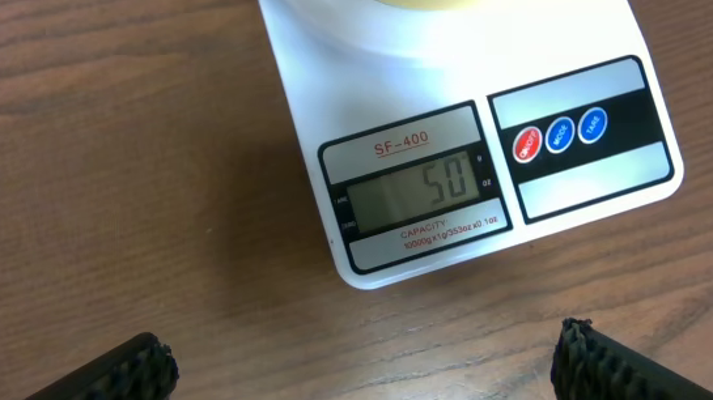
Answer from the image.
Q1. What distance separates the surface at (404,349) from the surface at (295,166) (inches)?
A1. 3.7

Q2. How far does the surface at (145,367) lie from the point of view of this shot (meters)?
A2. 0.087

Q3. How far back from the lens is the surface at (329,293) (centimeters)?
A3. 18.5

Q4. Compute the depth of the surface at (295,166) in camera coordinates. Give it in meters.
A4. 0.195

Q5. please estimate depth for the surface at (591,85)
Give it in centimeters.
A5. 17.6

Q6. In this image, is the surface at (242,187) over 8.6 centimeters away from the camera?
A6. yes

